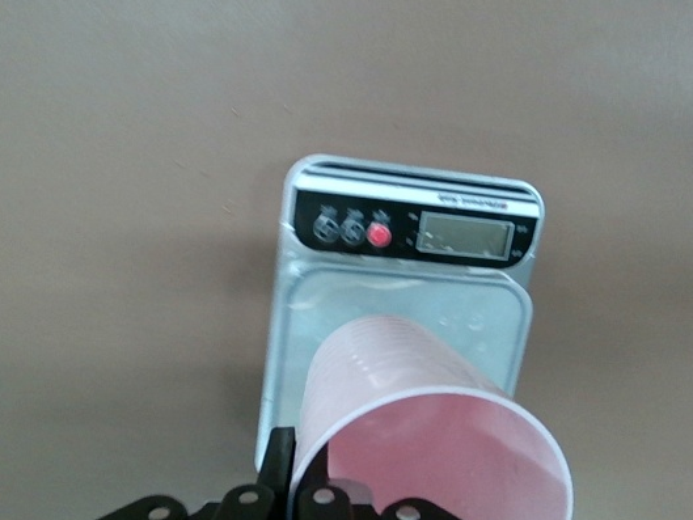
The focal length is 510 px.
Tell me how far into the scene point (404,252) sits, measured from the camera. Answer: About 0.284 m.
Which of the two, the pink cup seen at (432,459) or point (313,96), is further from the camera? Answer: Point (313,96) is deeper.
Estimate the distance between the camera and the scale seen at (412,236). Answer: 0.282 m or so.
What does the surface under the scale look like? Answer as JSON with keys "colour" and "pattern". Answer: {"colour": "greyish brown", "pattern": "plain"}
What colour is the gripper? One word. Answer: Black
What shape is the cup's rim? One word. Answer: Round
